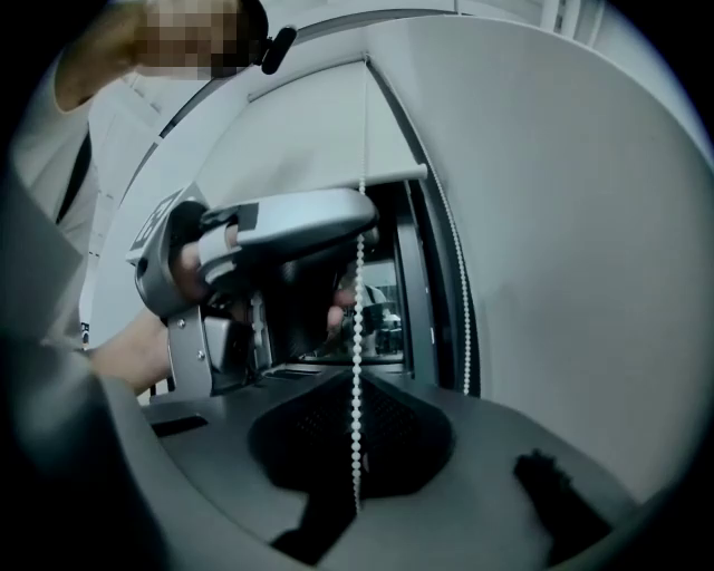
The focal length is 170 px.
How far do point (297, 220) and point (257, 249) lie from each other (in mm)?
27

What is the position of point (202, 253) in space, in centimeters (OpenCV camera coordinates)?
(-9.0, -1.9, 7.6)

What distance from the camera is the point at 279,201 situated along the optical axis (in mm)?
82

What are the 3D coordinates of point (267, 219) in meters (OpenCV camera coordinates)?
(-0.048, -0.035, 0.079)

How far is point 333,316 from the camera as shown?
0.415ft

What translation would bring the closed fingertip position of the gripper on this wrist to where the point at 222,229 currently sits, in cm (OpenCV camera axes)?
(-7.0, -8.5, -2.9)

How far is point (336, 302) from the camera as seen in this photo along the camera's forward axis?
0.438 feet

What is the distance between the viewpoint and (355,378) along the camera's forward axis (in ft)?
0.330

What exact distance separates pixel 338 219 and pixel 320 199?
16 mm

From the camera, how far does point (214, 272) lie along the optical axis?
0.270 ft

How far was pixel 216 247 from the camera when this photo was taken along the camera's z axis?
3.02 inches

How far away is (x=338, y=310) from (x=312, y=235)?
6.2 centimetres

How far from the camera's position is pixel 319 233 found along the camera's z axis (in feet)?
0.297

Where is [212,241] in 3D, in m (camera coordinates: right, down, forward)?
(-0.083, -0.025, 0.077)

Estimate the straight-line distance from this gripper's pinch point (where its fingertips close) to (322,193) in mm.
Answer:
108

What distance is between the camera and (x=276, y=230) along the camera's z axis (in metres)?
0.080

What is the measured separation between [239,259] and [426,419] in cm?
12.0

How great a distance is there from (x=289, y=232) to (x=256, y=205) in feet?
0.084

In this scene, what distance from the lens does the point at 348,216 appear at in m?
0.090
